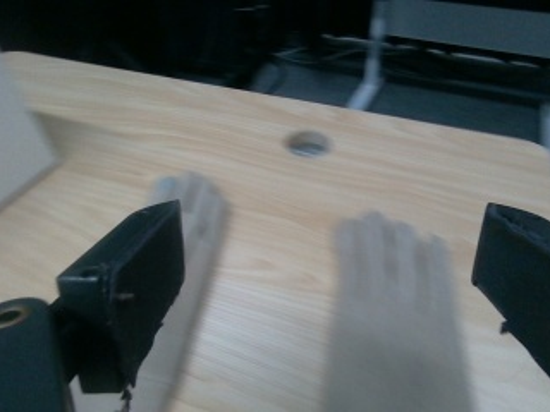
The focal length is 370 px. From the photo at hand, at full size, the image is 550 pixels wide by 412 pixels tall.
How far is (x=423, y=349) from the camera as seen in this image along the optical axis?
8.92 inches

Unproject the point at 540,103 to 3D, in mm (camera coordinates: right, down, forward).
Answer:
(1166, -449, 1578)

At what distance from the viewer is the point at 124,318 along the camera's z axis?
0.07 meters

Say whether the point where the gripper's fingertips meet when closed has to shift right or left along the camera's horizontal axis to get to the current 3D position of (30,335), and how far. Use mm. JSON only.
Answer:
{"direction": "left", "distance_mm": 50}

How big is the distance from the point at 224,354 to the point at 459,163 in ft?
0.96

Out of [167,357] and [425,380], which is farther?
[167,357]

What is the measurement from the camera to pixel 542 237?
71mm

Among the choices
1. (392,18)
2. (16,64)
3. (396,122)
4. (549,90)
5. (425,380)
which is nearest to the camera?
(425,380)

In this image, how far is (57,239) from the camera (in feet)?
1.07

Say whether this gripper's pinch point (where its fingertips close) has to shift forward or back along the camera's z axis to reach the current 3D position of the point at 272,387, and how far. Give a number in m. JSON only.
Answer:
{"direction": "forward", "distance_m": 0.120}

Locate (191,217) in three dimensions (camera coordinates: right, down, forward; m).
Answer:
(-0.074, 0.010, 0.336)

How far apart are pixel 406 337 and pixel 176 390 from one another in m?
0.15

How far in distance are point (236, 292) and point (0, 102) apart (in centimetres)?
26.4

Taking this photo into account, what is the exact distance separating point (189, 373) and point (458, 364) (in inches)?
6.60

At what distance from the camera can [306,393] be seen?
228 millimetres

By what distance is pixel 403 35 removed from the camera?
1.47m

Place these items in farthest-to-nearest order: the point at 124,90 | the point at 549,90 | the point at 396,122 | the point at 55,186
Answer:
the point at 549,90 → the point at 124,90 → the point at 396,122 → the point at 55,186

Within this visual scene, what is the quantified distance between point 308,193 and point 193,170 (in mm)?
120

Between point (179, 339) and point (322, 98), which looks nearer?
point (179, 339)

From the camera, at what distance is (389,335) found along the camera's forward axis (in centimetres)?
23.3

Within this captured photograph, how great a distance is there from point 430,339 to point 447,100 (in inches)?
64.16

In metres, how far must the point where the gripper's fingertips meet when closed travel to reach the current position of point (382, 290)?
0.16

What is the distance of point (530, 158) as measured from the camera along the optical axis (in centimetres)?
37.8

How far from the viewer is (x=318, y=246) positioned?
0.31 meters

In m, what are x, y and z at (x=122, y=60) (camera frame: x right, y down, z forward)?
(-0.614, -0.588, 1.534)

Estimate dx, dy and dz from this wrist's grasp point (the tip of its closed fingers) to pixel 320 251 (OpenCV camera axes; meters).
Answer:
(0.024, 0.031, 0.192)

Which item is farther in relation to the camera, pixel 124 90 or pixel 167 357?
pixel 124 90
